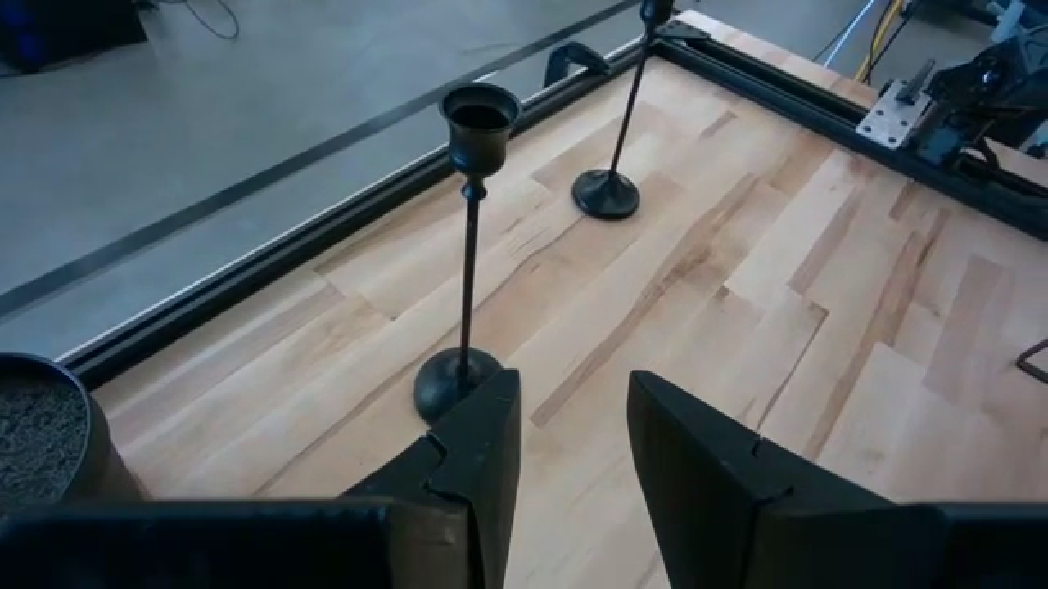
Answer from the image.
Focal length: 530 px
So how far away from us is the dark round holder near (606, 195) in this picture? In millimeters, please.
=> Roughly 521 millimeters.
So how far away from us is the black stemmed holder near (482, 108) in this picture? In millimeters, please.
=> Roughly 216 millimeters.
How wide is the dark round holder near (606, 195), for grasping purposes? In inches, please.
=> 2.6 inches, roughly.
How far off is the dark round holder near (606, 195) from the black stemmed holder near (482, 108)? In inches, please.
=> Roughly 12.6 inches in a straight line.
